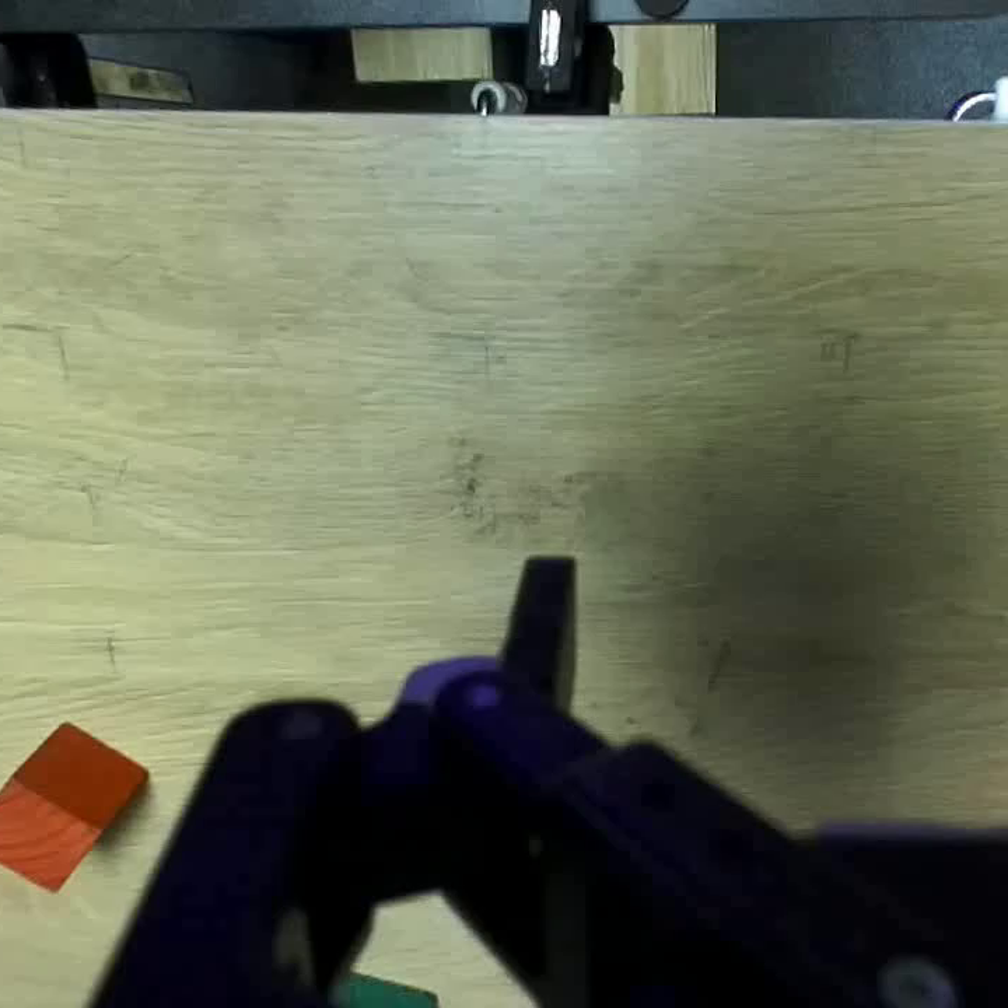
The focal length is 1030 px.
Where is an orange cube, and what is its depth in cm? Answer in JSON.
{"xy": [58, 805], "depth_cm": 38.9}
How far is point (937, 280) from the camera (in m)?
0.35
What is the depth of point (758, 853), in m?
0.09
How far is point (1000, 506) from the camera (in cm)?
37.6
